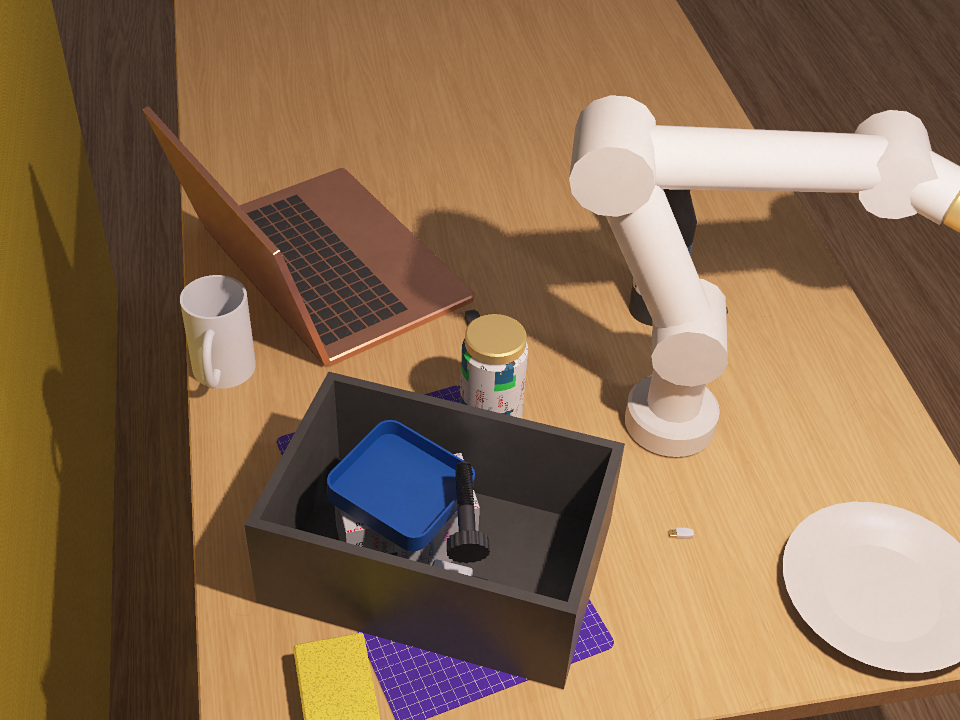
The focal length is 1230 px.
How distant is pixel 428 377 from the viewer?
4.543ft

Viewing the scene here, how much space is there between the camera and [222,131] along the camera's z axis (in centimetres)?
171.0

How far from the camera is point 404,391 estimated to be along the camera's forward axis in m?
1.200

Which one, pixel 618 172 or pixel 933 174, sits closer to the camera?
pixel 618 172

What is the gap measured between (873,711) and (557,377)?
977mm

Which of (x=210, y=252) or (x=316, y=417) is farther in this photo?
(x=210, y=252)

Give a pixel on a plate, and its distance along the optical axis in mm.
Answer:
(878, 585), 1200 mm

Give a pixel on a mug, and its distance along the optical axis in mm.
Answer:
[219,336], 1306 mm

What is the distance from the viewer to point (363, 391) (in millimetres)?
1206

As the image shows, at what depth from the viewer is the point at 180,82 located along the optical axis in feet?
5.883

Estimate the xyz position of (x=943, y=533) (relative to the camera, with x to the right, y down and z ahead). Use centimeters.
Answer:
(46.4, 17.4, 122.9)

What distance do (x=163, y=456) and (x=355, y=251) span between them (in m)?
0.961

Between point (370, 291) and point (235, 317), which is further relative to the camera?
point (370, 291)

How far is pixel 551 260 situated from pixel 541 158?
21.7cm

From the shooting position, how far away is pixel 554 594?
3.865 ft

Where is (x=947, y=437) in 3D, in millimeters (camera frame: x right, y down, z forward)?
(922, 153, 2420)

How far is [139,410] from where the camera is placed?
2391 millimetres

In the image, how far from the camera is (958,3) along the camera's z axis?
3679mm

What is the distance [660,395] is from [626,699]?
1.076 feet
